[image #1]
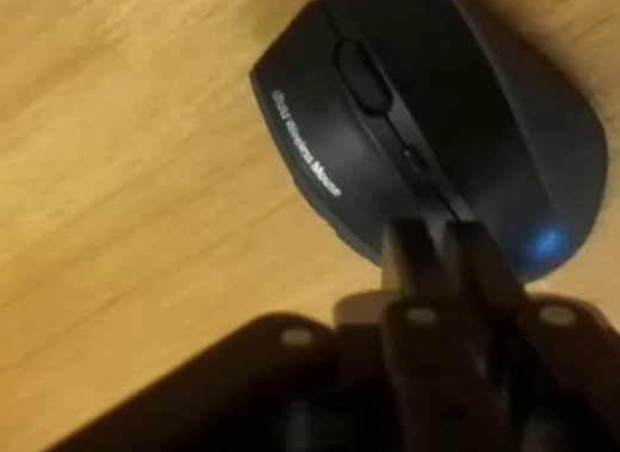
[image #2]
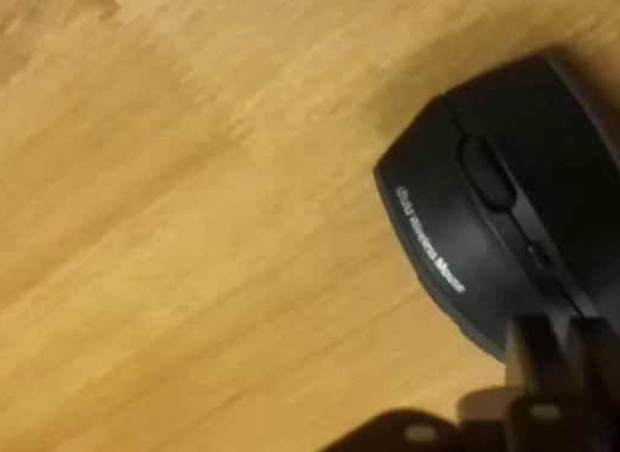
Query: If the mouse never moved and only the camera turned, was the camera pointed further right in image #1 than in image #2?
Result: Yes
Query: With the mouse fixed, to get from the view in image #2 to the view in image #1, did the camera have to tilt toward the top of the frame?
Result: No
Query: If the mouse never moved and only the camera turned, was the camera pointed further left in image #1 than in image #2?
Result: No
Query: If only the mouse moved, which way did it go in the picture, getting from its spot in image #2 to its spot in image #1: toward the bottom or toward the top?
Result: Toward the top
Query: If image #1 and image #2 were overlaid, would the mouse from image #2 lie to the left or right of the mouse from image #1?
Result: Right
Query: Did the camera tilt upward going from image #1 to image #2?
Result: Yes
